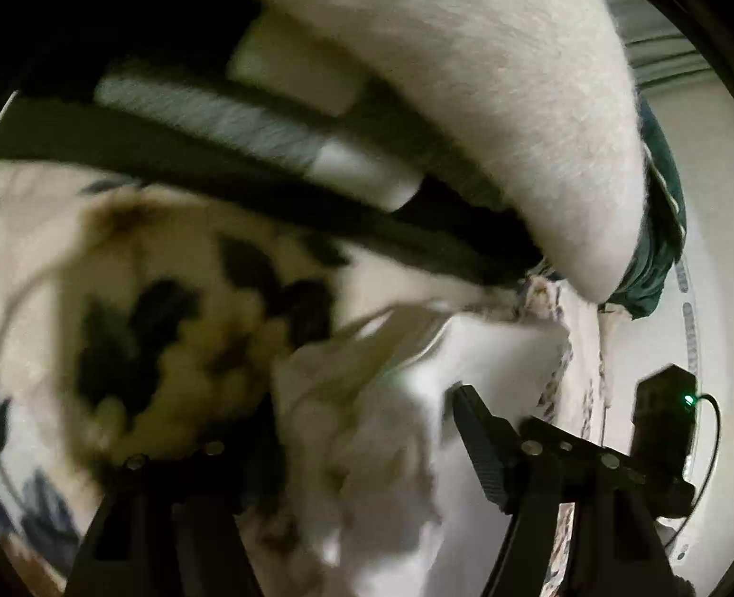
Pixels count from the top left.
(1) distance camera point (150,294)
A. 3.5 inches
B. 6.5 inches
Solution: A
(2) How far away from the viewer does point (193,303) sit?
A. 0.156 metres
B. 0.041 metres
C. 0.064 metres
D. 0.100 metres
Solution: D
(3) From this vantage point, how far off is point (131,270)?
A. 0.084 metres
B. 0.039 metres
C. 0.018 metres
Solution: A
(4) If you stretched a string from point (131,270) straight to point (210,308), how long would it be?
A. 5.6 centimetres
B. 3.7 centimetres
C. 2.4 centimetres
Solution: B
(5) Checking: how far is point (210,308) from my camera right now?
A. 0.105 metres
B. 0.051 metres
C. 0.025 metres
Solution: A
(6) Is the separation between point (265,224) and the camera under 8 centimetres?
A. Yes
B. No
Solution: B
